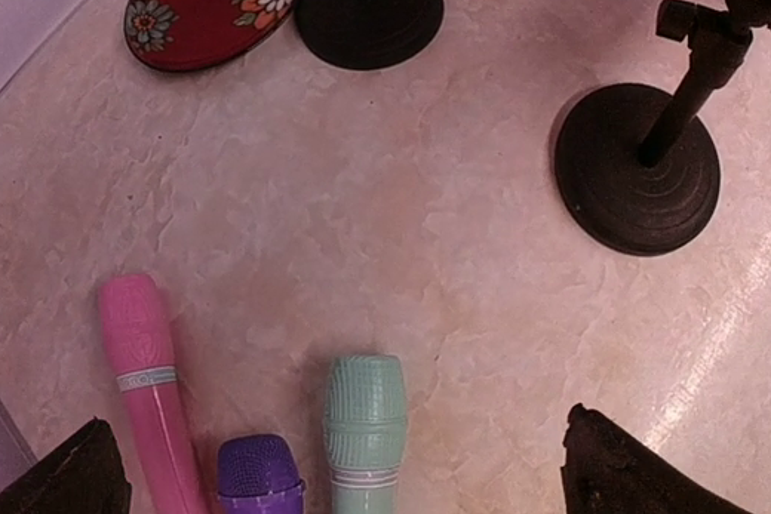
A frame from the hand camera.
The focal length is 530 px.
The arm must reach the mint-green plastic microphone at [366, 405], starting from the pink microphone at [138, 345]; which direction across the image is that, right or left?
Right
Sweeping your eyes across from the right edge, would the pink microphone at [138, 345] be seen before or after the midpoint?
After
